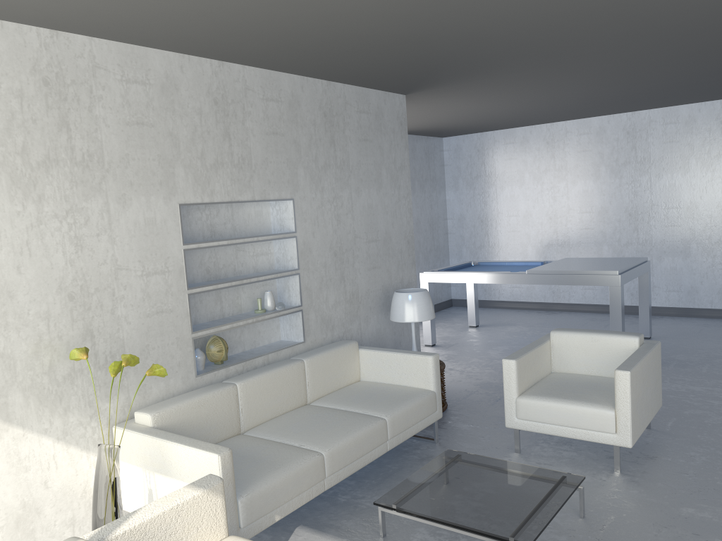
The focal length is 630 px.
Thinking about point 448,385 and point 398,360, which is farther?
point 448,385

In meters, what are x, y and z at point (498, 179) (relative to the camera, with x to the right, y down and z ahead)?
(1.92, -1.27, 8.70)

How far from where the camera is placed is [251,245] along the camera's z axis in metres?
4.19

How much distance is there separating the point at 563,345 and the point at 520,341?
8.78ft

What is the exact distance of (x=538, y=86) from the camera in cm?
532

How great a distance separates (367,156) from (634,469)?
9.33 ft

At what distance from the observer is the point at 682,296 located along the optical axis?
7.50 metres

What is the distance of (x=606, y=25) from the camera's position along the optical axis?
3.50m

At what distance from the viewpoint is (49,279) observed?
2.89 m

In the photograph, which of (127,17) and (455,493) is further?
(455,493)

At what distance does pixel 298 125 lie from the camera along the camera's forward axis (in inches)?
167

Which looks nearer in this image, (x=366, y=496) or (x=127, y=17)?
(x=127, y=17)

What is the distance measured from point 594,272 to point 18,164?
473 centimetres

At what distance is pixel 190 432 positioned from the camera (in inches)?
127

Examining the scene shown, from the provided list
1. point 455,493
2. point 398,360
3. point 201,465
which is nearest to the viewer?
point 201,465

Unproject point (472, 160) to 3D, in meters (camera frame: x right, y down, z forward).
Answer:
(1.58, -1.56, 8.91)

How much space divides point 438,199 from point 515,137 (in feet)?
4.49

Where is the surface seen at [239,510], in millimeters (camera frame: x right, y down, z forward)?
(-530, 1046, 2725)

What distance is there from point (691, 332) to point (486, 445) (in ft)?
12.7

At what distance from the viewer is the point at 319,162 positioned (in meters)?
4.41

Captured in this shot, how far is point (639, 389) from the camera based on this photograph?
11.8ft

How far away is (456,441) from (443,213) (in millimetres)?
5412

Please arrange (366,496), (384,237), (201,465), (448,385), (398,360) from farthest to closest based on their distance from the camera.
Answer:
(448,385) > (384,237) > (398,360) > (366,496) > (201,465)
